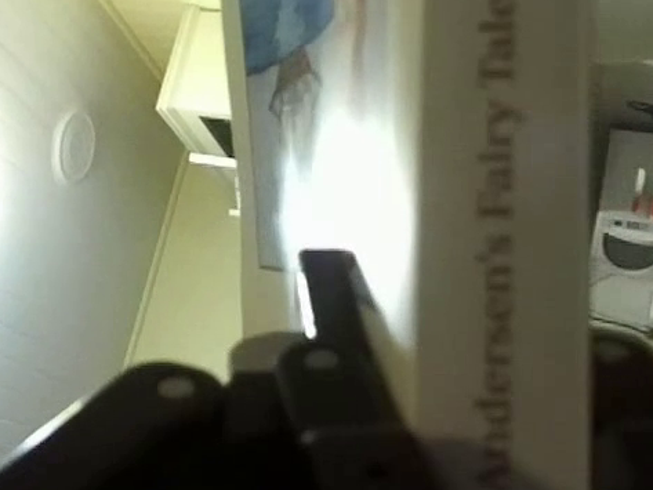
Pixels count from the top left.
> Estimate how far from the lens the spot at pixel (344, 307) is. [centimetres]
14.3 cm
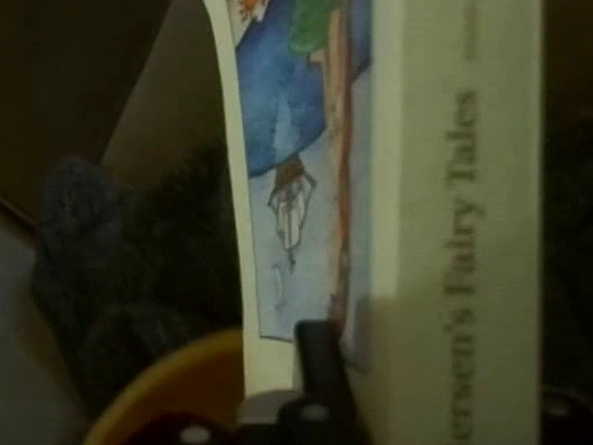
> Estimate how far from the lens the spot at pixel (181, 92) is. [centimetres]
55.9 cm
